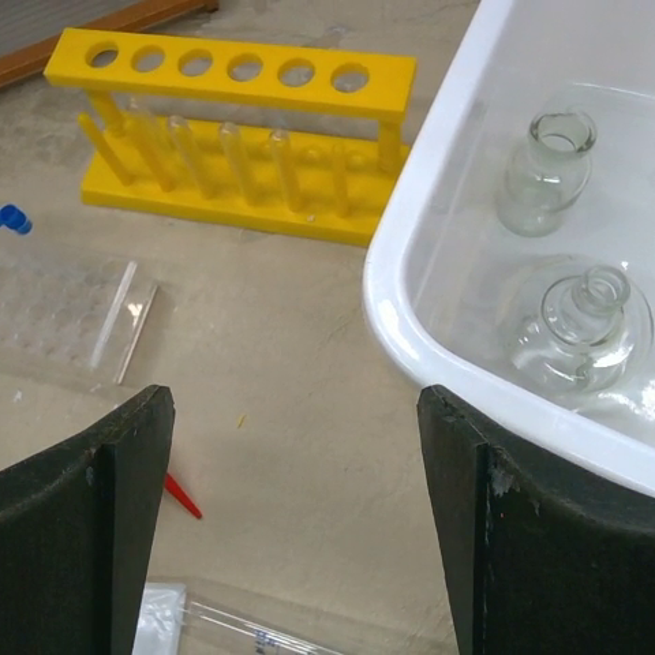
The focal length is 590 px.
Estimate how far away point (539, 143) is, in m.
0.308
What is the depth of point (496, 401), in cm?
17.4
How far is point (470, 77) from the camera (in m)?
0.214
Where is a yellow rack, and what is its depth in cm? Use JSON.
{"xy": [187, 156], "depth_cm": 36.6}
